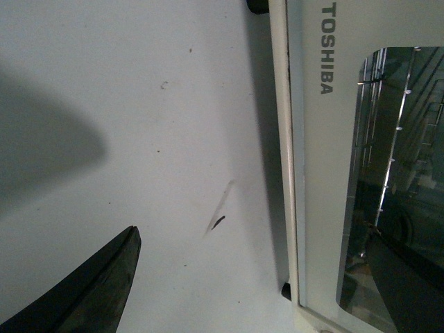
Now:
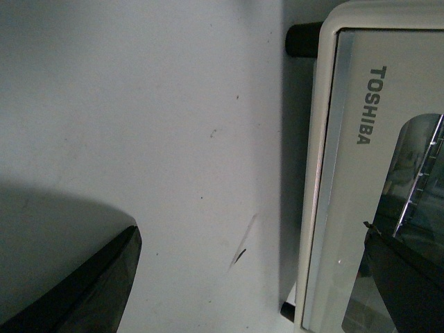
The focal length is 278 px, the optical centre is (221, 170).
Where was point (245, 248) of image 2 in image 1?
[223, 215]
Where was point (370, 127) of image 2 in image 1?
[331, 74]
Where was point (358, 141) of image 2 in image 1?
[321, 91]
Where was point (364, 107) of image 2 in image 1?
[322, 51]
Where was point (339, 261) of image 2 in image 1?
[324, 228]
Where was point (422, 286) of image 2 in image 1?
on the gripper
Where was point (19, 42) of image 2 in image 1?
out of view
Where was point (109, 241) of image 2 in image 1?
on the gripper
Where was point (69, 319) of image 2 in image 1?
on the gripper
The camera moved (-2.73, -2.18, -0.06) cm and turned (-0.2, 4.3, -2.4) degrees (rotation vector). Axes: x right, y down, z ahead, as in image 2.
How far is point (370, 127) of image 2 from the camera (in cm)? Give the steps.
Same point in image 1: (331, 74)
Lens distortion: small
Without the rotation = (331, 74) rotated by (0.2, -4.3, 2.4) degrees = (311, 80)
Shift in x = 311 - 370 = -59 px
Pixels from centre = 311 - 221 = 90 px
Depth = (focal length * move right - pixels from centre * move ahead) / shift = (278 * (-2.73) - 90 * (-0.06)) / (-59) = (-758.94 - (-5.4)) / (-59) = -753.54 / (-59) = 12.8 cm
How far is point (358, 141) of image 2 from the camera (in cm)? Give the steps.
Same point in image 1: (321, 91)
Lens distortion: small
Without the rotation = (321, 91) rotated by (0.2, -4.3, 2.4) degrees = (301, 96)
Shift in x = 301 - 358 = -57 px
Pixels from centre = 301 - 221 = 80 px
Depth = (focal length * move right - pixels from centre * move ahead) / shift = (278 * (-2.73) - 80 * (-0.06)) / (-57) = (-758.94 - (-4.8)) / (-57) = -754.14 / (-57) = 13.2 cm
